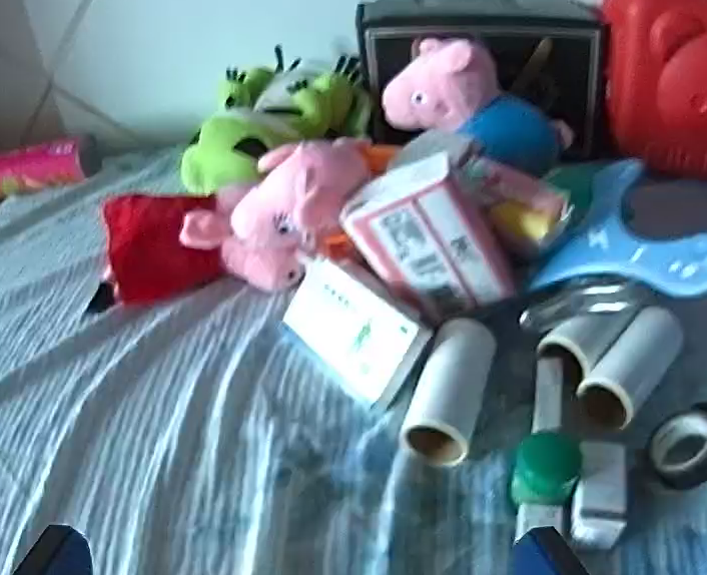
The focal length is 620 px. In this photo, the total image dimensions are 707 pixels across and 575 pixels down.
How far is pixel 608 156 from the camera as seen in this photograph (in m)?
0.699

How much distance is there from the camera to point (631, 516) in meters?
0.353

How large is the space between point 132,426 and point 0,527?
0.132 metres

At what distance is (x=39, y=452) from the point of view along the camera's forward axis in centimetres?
43.3

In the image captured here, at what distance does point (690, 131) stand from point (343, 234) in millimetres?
427

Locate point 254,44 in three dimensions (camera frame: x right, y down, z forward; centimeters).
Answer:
(-12.5, -32.8, 77.7)

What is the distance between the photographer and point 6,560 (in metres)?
0.353

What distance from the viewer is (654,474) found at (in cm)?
36.3

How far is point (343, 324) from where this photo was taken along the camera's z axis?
0.460 meters

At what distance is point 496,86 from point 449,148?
15.4 centimetres

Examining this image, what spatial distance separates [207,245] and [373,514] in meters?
0.258

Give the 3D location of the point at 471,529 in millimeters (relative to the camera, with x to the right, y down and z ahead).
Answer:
(76, 149, 360)

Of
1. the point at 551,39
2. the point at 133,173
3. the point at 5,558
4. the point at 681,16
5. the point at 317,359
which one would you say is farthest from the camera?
the point at 133,173

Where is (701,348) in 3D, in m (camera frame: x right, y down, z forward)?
(0.296, 0.042, 0.463)

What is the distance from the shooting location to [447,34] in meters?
0.631

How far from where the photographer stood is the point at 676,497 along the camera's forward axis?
359 mm

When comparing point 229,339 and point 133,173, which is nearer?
point 229,339

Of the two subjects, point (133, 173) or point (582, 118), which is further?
point (133, 173)

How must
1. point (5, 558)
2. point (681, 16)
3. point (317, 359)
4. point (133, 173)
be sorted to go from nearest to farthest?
point (5, 558)
point (317, 359)
point (681, 16)
point (133, 173)

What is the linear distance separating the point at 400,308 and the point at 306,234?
0.323 feet

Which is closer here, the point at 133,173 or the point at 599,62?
the point at 599,62

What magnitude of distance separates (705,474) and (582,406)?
0.110 meters

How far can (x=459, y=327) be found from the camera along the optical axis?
441 millimetres
